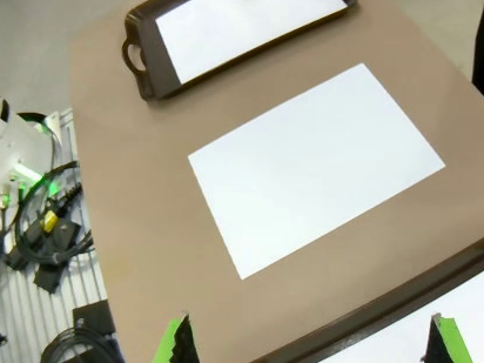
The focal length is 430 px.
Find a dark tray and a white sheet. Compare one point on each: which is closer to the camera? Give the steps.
Dark tray: pixel (158, 82), depth ≈ 60.2 cm
White sheet: pixel (333, 153), depth ≈ 49.8 cm
Depths: 49.8 < 60.2
Answer: white sheet
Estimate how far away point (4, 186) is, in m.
0.67
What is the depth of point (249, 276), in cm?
46.3
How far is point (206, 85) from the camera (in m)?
0.58
